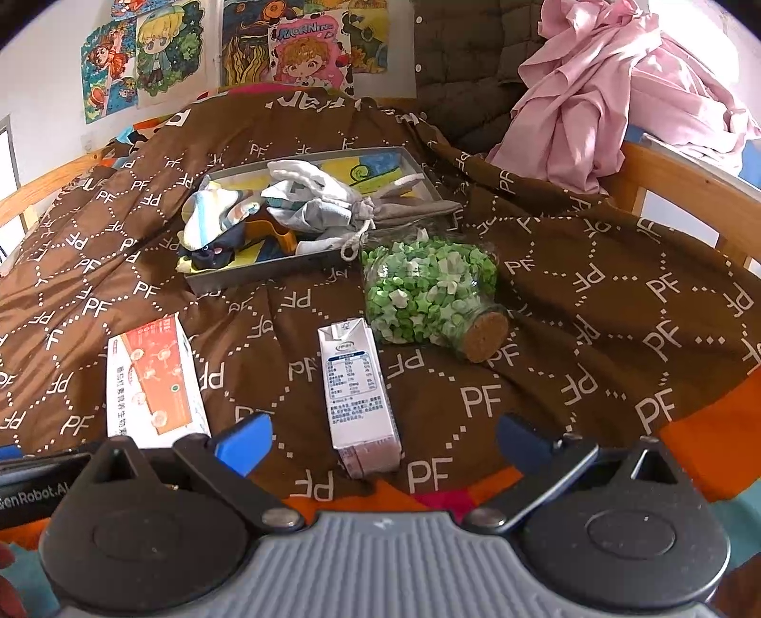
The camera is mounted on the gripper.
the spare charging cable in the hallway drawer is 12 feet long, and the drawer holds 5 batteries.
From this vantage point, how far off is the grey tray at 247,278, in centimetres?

41.2 cm from the camera.

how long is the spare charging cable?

12 feet

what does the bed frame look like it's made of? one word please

wood

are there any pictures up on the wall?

yes, there are several colourful cartoon-style pictures on the wall.

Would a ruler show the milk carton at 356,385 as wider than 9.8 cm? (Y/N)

N.

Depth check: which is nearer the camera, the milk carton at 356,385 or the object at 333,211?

Should be the milk carton.

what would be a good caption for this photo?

a robot gripper reaches toward some items laid out on a patterned brown cloth on a bed.

